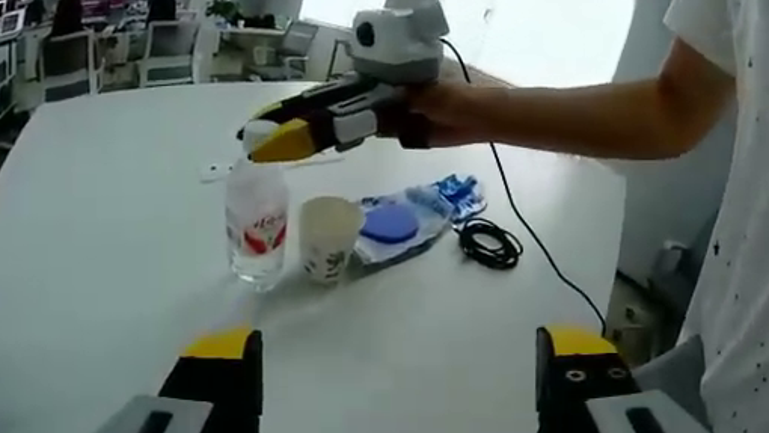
the paper cup length:
98mm
the blue packet camera distance:
463mm
the paper cup z-depth:
307mm
the paper cup grasp width:
58mm
